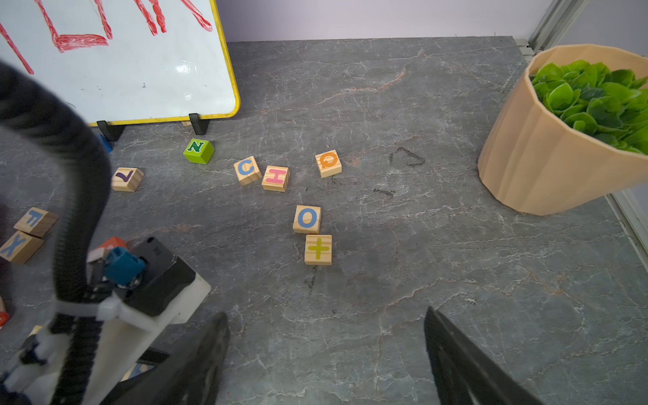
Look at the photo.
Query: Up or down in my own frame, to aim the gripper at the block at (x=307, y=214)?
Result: Down
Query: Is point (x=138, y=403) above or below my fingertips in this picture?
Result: Below
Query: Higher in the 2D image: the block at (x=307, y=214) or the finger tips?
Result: The block at (x=307, y=214)
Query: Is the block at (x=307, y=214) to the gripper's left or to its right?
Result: Left
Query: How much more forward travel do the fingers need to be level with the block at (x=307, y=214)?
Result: About 0.177 m
